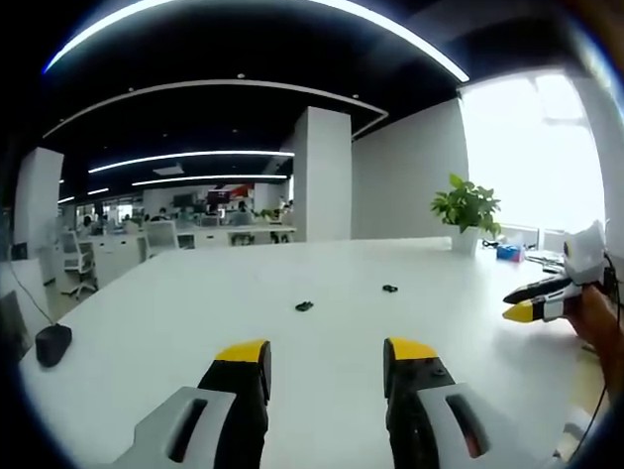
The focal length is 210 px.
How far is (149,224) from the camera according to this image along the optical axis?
70.55 inches

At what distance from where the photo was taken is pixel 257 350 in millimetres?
88

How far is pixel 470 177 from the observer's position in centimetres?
176.6

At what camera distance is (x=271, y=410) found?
126mm

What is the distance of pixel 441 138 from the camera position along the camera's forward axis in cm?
202.1

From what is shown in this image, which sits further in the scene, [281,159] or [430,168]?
[281,159]

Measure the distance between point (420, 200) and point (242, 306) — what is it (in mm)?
2651

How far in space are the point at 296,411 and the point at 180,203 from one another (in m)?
5.483

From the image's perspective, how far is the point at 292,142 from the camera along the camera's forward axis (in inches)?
164.74

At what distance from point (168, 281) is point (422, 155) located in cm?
284.8

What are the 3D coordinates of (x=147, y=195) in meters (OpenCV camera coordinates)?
(-4.721, -1.167, 4.570)

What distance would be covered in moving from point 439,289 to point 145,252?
2713 mm

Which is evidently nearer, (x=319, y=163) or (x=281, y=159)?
(x=319, y=163)

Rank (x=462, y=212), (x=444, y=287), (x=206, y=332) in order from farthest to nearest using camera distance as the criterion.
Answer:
(x=462, y=212)
(x=444, y=287)
(x=206, y=332)

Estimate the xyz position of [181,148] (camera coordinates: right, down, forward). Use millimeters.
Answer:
(-2870, -1922, 3697)

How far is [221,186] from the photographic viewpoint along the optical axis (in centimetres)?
505.0

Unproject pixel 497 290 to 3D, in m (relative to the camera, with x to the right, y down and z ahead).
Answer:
(0.430, 0.123, 0.332)

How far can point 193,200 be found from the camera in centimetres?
454.3

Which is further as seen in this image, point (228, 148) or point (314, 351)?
point (228, 148)

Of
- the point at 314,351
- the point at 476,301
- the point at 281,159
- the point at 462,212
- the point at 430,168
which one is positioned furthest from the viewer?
the point at 281,159

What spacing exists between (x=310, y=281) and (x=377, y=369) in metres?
0.314

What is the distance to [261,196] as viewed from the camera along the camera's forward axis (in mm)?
5275

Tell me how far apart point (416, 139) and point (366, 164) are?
44.56 inches
